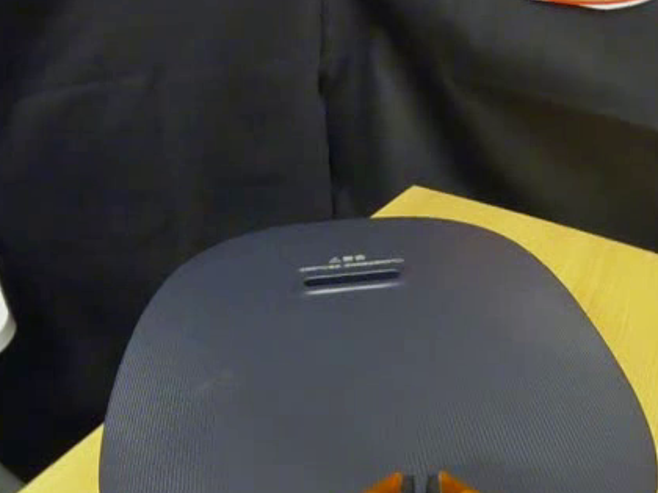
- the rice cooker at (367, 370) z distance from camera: 0.20m.
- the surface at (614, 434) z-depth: 0.15m.
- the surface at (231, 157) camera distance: 0.86m.
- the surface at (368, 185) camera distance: 0.88m.
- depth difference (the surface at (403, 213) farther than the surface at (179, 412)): 0.52m.
